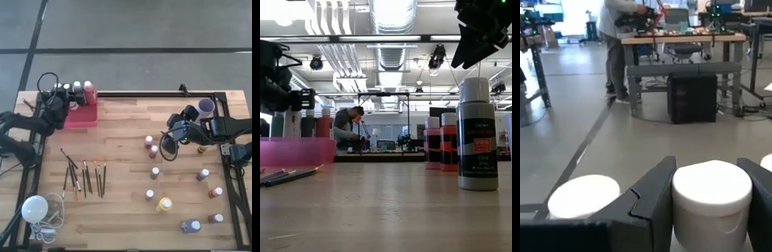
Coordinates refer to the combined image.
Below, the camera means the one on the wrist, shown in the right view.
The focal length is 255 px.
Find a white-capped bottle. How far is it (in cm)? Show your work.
Position in the image: (712, 199)
Edge pixels: (673, 209), (749, 209)
Apparent size = 749 − 673 = 76 px
Real size ≈ 2.4 cm
Depth = focal length × real size / apparent size = 255 × 2.4 / 76 = 8.1 cm
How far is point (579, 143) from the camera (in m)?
2.250
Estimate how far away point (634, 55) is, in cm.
262.8
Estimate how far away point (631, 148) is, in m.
2.148
